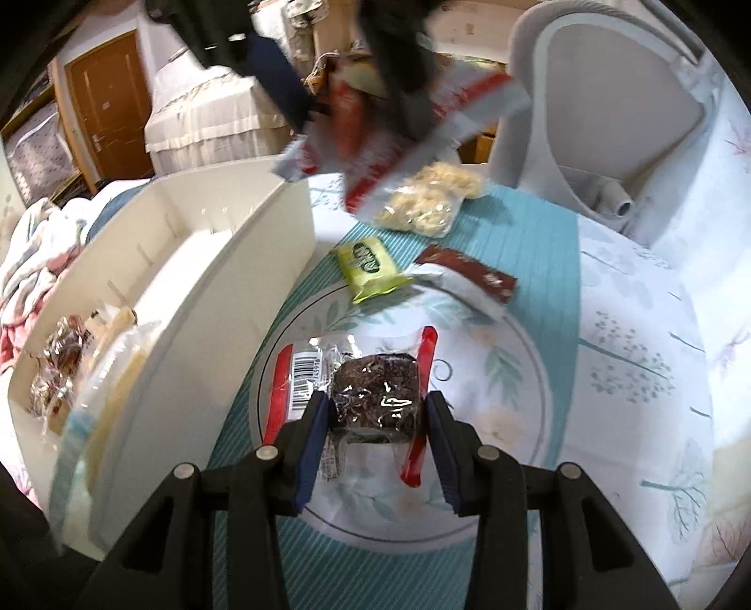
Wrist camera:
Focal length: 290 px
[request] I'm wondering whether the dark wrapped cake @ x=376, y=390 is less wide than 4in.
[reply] yes
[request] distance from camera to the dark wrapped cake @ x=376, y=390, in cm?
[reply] 11.7cm
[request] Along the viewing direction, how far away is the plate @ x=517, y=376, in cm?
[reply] 18.0cm
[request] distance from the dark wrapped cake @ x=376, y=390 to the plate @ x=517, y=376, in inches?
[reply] 4.6in
